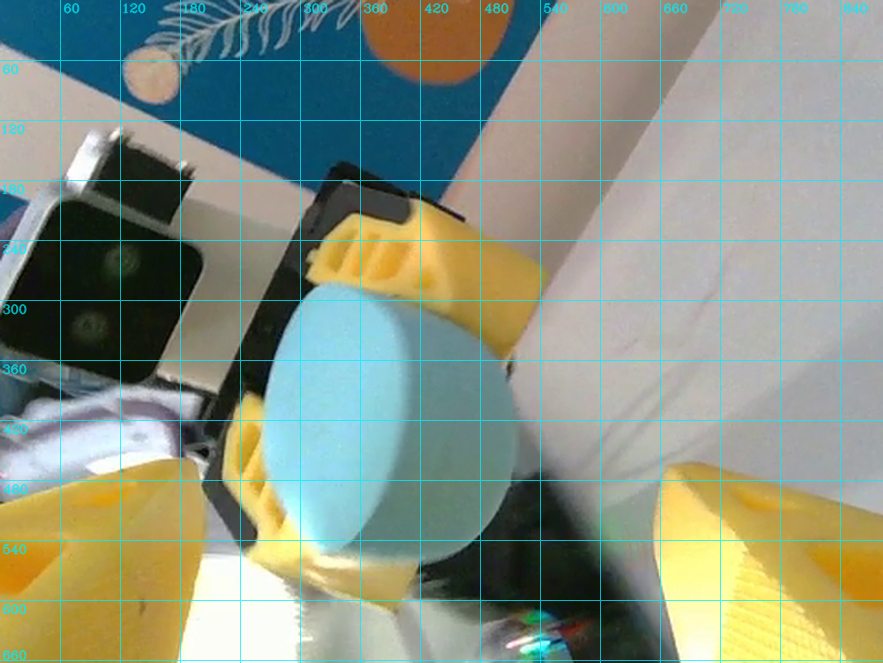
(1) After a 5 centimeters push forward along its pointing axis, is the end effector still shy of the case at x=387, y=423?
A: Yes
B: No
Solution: B
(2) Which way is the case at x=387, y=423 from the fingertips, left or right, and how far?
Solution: left by 0.7 centimeters
